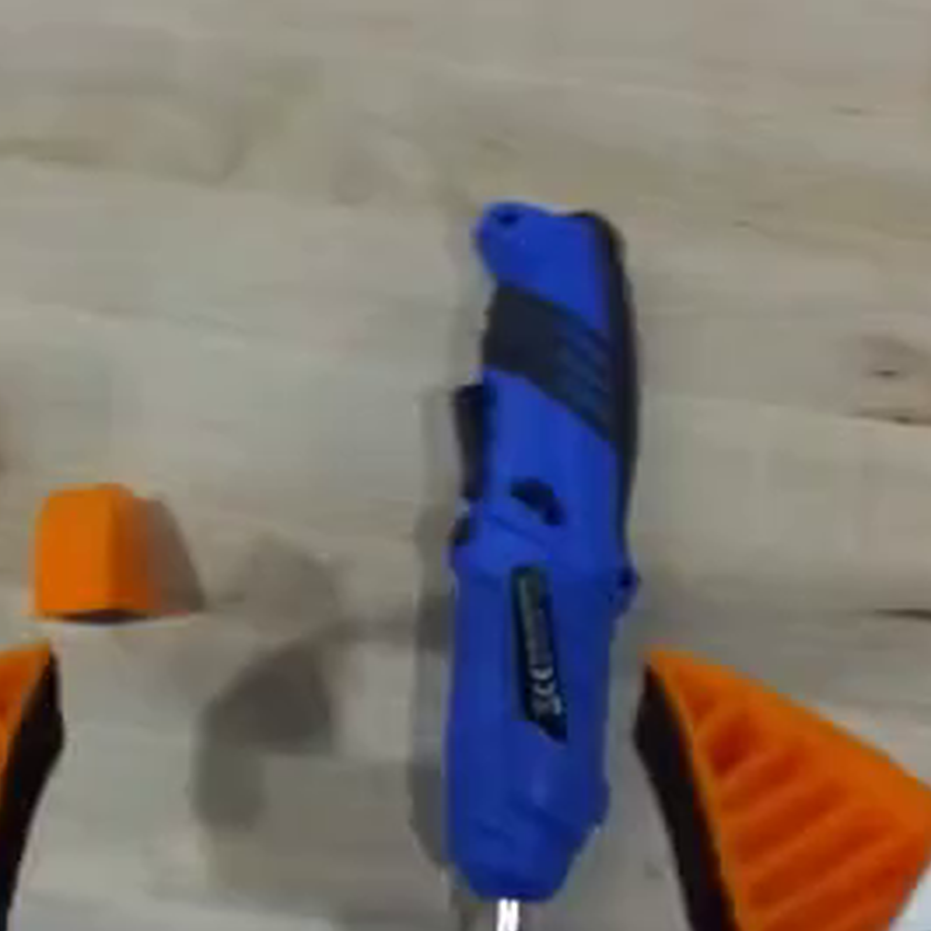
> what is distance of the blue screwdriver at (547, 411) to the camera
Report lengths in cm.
Approximately 37 centimeters.
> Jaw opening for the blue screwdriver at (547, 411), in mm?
Around 51 millimeters across.
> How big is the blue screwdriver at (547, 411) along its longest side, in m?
It's 0.20 meters long.
